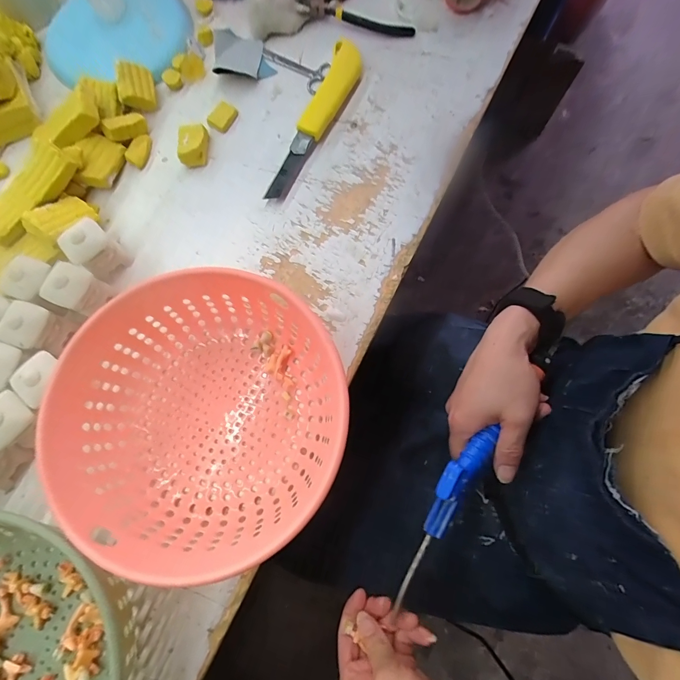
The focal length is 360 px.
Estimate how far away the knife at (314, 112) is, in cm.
42.0
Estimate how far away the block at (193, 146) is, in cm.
41.5
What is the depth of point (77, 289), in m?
0.332
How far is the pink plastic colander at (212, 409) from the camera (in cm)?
30.6
